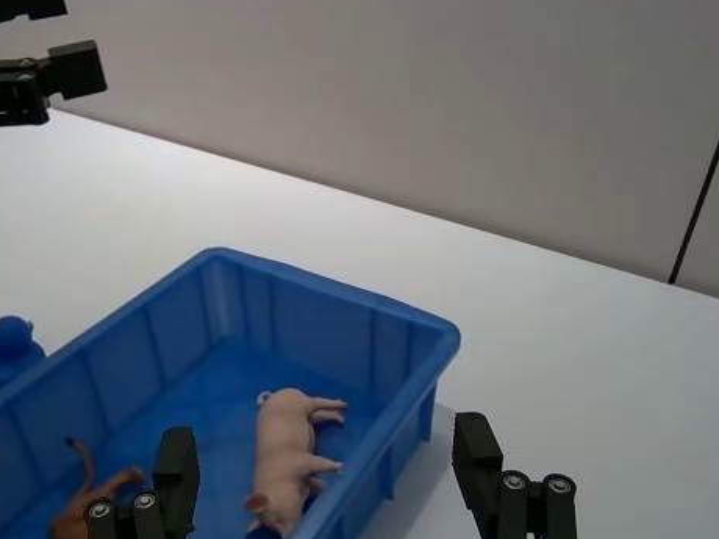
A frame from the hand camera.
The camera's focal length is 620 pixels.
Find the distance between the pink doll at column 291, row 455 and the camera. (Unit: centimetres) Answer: 31.3
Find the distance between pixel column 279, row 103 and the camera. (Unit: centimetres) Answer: 63.8
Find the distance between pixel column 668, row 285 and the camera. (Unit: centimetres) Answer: 49.9
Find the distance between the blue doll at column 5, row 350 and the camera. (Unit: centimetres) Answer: 37.5
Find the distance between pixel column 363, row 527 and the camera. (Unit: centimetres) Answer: 30.7
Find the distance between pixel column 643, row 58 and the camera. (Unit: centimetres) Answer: 44.8
